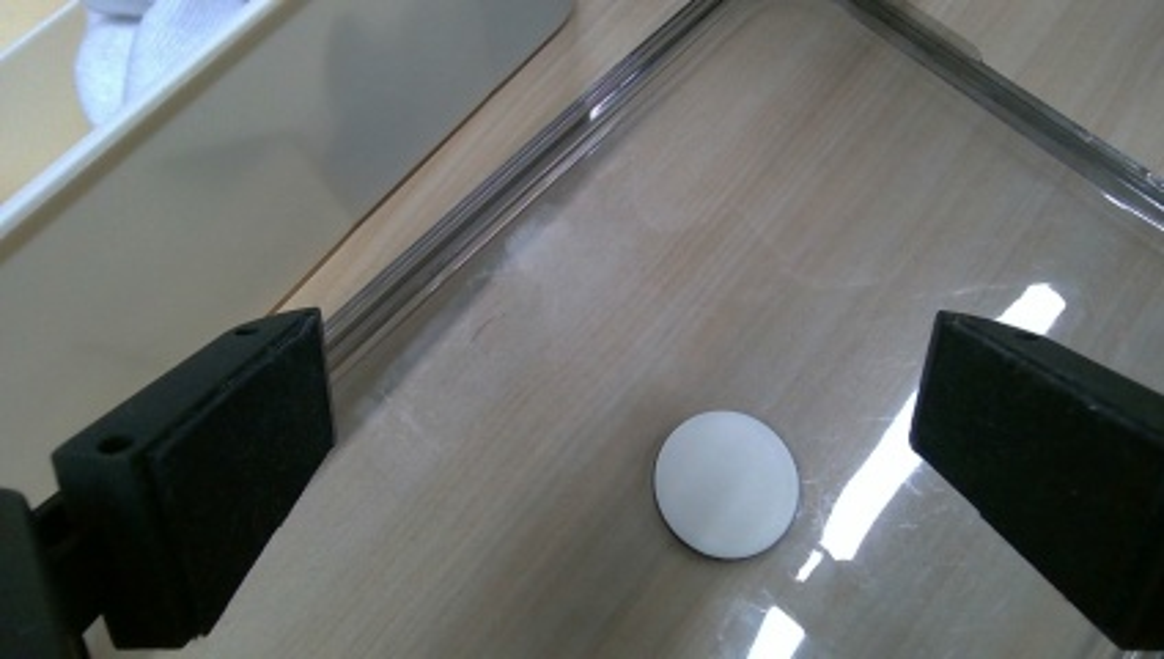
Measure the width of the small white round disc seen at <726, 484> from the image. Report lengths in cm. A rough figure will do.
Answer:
About 4cm, judging by the image.
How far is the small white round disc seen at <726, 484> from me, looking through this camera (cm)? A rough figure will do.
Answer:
Maybe 15cm.
